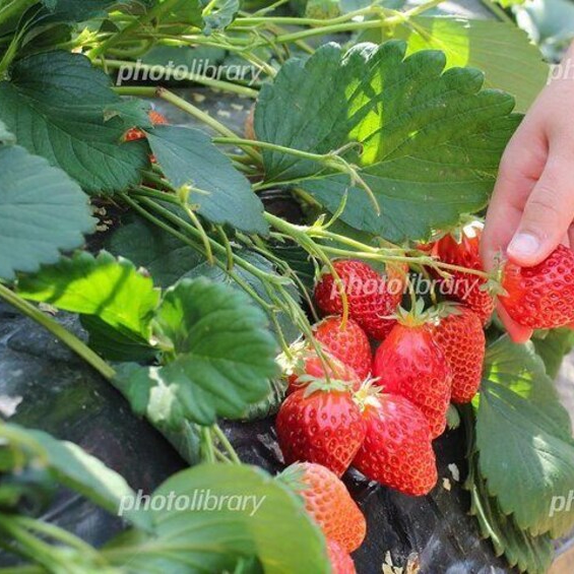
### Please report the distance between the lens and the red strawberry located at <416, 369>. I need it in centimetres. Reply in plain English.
Seen from the camera, the red strawberry located at <416, 369> lies at a depth of 59.1 cm.

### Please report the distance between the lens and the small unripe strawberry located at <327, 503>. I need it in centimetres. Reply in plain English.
Seen from the camera, the small unripe strawberry located at <327, 503> lies at a depth of 53.1 cm.

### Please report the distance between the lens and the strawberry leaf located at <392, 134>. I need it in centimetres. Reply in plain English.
Seen from the camera, the strawberry leaf located at <392, 134> lies at a depth of 62.5 cm.

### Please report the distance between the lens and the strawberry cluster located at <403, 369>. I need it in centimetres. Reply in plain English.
Seen from the camera, the strawberry cluster located at <403, 369> lies at a depth of 59.2 cm.

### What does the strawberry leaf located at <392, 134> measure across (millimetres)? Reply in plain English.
The estimated width of the strawberry leaf located at <392, 134> is 73 mm.

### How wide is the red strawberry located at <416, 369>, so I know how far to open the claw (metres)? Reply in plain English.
The width of the red strawberry located at <416, 369> is 0.026 m.

